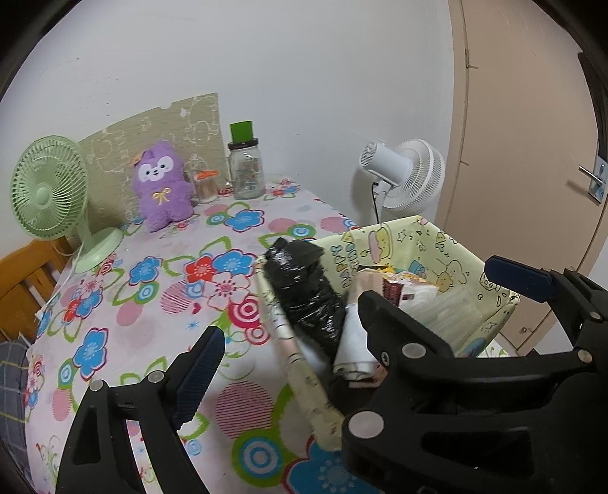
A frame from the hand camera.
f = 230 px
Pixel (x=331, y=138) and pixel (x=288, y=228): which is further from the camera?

Pixel (x=331, y=138).

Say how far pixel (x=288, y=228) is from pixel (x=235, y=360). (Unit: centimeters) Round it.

26 cm.

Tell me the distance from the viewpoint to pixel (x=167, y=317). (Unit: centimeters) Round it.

27 cm.

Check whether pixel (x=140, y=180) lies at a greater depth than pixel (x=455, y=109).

No.

